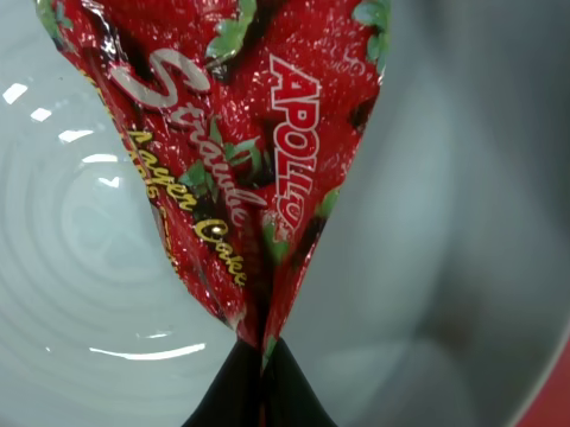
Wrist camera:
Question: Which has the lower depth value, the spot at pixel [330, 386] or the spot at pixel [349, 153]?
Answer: the spot at pixel [349, 153]

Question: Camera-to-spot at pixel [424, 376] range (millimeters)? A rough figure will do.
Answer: 93 mm

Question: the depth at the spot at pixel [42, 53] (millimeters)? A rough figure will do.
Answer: 78 mm

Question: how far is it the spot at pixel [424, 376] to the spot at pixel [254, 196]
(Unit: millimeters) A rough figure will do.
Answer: 60 mm

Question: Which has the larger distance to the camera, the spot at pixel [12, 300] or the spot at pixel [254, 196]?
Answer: the spot at pixel [12, 300]

